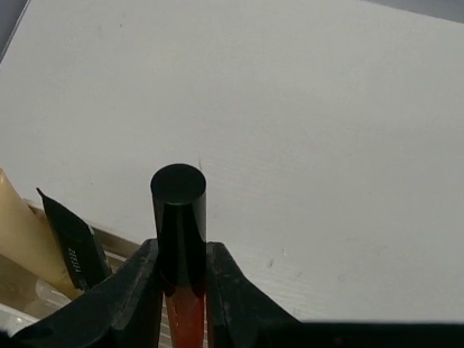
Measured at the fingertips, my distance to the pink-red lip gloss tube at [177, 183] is 47 mm.
